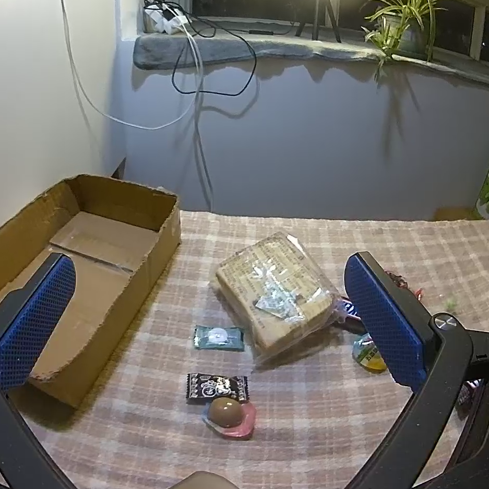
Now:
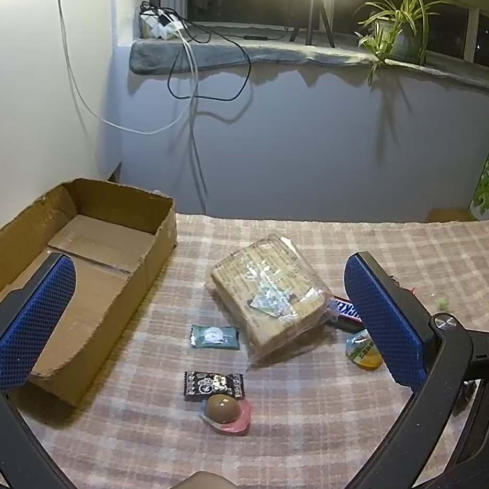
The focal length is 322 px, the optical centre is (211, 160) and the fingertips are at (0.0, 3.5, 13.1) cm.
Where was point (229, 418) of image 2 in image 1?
[233, 422]
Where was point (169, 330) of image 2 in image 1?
[173, 330]
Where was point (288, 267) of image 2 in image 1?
[295, 267]
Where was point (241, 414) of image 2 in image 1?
[245, 417]
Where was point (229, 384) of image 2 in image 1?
[233, 387]
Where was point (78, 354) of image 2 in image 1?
[78, 356]
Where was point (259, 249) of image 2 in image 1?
[265, 247]
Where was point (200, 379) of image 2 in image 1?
[203, 382]
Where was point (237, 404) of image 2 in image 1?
[241, 408]
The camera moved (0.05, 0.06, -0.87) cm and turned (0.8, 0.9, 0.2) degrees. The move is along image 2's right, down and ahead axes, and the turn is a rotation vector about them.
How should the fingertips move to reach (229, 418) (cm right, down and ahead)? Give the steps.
In image 1: (233, 422)
Lens distortion: too large to triangulate
Depth: about 18.7 cm
Right of the camera: about 1.4 cm
Down from the camera: about 19.8 cm
From the fingertips = (right, down, depth) - fingertips = (1.4, 19.8, 18.7) - (0.0, 3.5, 13.1) = (1.4, 16.3, 5.6) cm
Between the fingers? no
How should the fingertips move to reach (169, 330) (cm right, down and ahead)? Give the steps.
In image 1: (173, 330)
Lens distortion: too large to triangulate
Depth: about 27.8 cm
Right of the camera: about -4.0 cm
Down from the camera: about 16.4 cm
From the fingertips = (right, down, depth) - fingertips = (-4.0, 16.4, 27.8) - (0.0, 3.5, 13.1) = (-4.0, 12.9, 14.7) cm
Between the fingers? no
